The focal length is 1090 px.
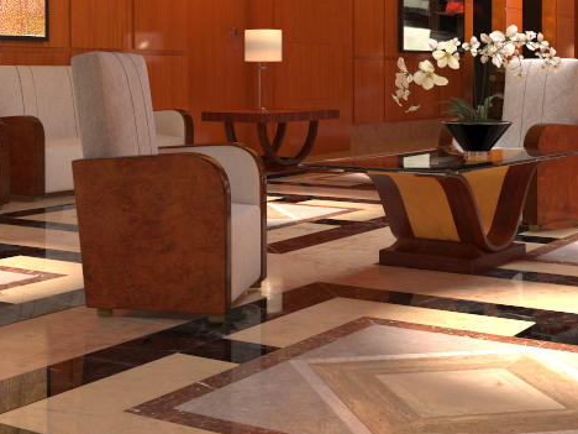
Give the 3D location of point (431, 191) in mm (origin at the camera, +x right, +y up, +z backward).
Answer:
(633, 118, -4915)

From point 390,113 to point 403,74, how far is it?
8.30 metres

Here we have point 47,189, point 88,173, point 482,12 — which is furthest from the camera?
point 482,12

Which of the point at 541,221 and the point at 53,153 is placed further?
the point at 53,153

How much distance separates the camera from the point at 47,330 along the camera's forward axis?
12.5 ft

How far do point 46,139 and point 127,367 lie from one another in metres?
4.95

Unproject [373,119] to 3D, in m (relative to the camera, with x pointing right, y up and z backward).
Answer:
(1.02, 1.18, -13.25)

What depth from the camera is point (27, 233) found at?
6.05 metres

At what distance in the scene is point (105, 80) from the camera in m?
3.96

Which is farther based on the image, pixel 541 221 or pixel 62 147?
pixel 62 147

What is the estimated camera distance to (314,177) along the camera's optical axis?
929cm

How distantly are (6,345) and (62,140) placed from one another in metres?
4.40

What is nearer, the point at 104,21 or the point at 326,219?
the point at 326,219

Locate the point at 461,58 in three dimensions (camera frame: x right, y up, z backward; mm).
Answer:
(2439, 2237, -15462)

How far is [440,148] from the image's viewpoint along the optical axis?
5663mm

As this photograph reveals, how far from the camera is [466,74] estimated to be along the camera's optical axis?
1559cm

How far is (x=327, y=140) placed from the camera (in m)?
12.0

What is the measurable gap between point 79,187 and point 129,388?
102cm

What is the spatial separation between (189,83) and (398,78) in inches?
219

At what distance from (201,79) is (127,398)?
26.4 ft

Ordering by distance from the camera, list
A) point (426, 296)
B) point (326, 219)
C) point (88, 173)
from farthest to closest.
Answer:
point (326, 219), point (426, 296), point (88, 173)

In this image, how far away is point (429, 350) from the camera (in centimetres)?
358

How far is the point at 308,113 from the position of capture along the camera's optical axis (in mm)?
9852
